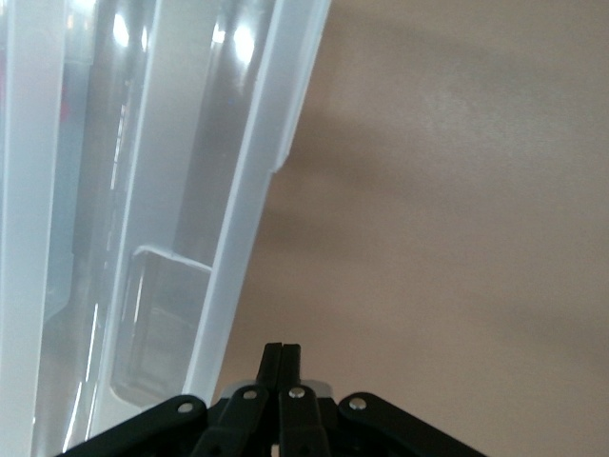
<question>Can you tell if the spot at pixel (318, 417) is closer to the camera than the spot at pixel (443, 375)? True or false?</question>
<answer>true</answer>
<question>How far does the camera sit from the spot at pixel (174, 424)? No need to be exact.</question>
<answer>0.10 m</answer>
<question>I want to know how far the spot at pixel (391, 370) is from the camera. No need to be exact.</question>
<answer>0.35 m</answer>
